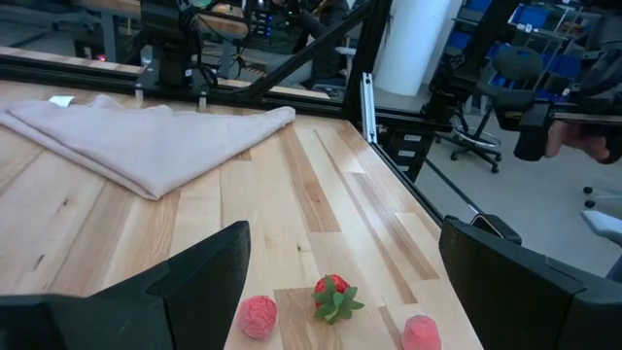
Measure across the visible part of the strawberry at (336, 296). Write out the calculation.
Real size ≈ 3.7 cm
Edges: (314, 306), (357, 289)
Apparent size = √((357 − 314)² + (306 − 289)²) = 46 px
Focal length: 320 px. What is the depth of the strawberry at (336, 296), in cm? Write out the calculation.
Depth = focal length × real size ÷ apparent size = 320 × 3.7 ÷ 46 = 25.7 cm
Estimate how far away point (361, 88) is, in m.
0.67
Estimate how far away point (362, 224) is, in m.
0.38
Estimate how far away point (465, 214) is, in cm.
227.4
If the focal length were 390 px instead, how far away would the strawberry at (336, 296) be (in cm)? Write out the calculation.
Depth = focal length × real size ÷ apparent size = 390 × 3.7 ÷ 46 = 31.4 cm
